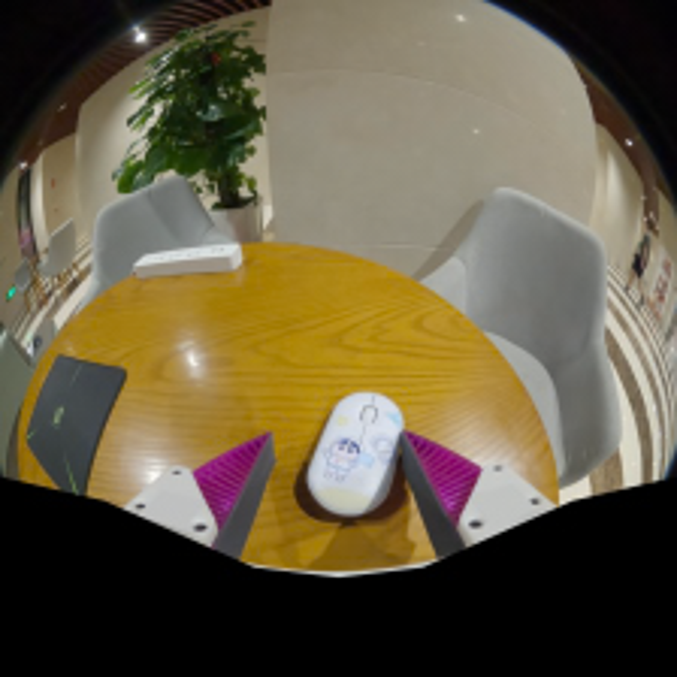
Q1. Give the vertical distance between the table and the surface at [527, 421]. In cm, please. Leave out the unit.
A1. 0.0

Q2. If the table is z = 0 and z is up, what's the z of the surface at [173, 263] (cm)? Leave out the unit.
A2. 2.4

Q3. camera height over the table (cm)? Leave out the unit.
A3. 20.4

